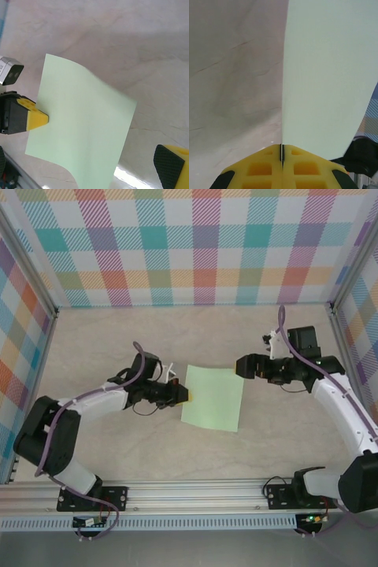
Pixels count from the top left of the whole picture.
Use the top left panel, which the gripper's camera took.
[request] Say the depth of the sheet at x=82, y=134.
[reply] About 24 cm from the camera.
